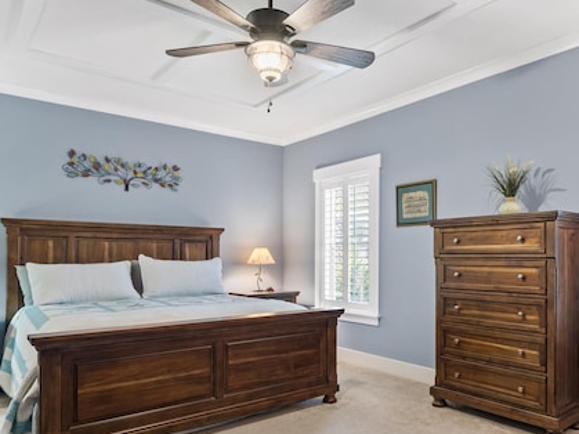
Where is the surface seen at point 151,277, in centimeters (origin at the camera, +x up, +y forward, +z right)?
(-58, 454, -129)

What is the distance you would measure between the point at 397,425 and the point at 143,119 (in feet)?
13.2

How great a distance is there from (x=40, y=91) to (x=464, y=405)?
4672 mm

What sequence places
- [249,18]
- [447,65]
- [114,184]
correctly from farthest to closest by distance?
[114,184]
[447,65]
[249,18]

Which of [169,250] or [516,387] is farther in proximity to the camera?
[169,250]

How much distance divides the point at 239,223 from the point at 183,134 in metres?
1.21

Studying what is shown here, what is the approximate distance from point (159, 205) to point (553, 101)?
3.97 metres

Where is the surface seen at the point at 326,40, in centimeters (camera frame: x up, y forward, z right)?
(126, 347, 28)

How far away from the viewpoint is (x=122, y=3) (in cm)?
310

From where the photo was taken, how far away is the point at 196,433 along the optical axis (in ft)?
9.98

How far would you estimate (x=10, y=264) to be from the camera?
14.5ft

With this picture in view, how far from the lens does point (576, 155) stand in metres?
3.16

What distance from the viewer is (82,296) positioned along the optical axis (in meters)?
4.08

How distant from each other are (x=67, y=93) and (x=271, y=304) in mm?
2889

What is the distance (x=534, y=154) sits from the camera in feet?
11.3

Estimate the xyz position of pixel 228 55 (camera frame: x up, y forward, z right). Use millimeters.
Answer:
(1236, 3803, -454)

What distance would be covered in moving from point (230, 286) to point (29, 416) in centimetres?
325

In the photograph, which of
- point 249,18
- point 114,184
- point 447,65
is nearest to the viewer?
point 249,18

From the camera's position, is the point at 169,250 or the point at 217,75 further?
the point at 169,250

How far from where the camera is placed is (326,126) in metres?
5.54

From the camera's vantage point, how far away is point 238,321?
3207 millimetres

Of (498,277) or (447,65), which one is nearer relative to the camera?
(498,277)

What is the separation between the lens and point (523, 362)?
292cm
